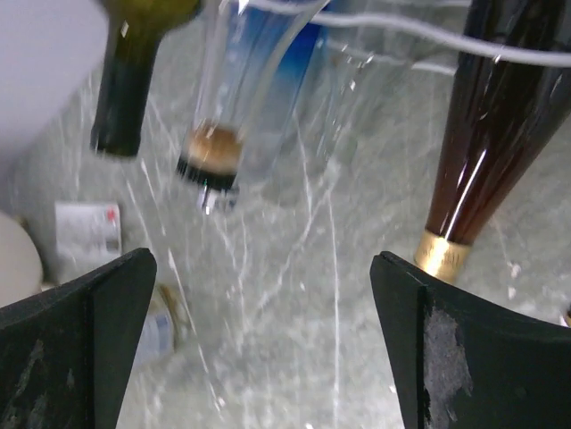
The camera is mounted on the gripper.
The distance between the lens and the wine bottle @ (x=513, y=102) is 196 millimeters.
To grasp the wine bottle @ (x=513, y=102), the jaws have to slide right.
